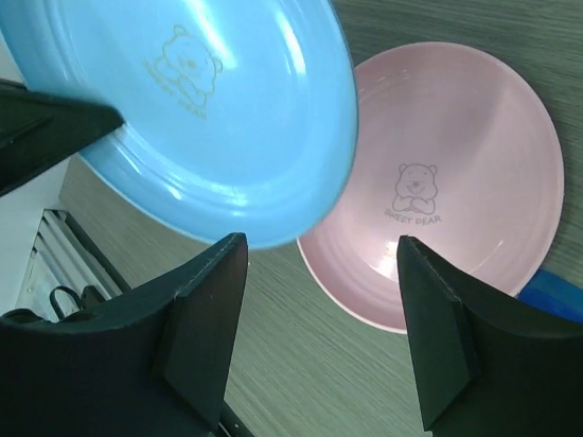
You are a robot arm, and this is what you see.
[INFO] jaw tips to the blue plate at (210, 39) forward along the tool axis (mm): 92
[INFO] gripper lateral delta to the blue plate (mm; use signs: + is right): -51
